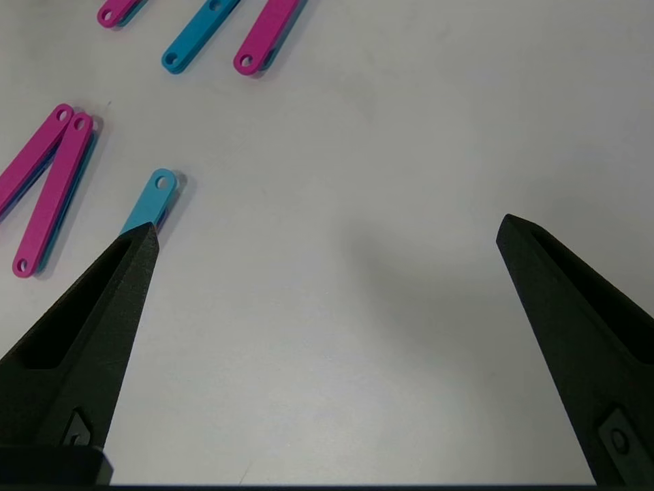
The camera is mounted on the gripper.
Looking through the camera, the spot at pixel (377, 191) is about 0.273 metres away.
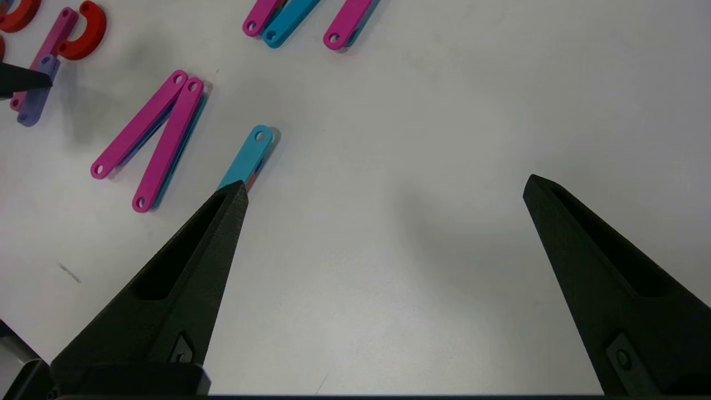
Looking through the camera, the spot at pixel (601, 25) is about 0.252 metres away.
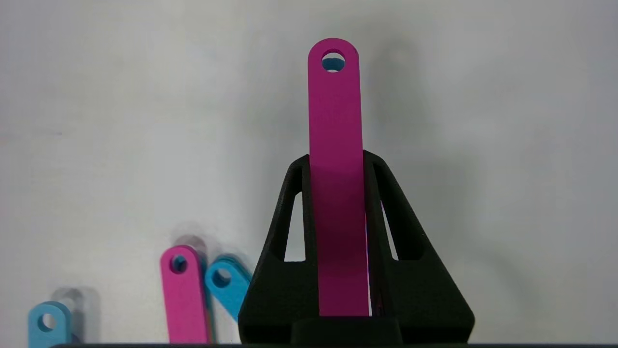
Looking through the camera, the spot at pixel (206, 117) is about 0.167 metres away.
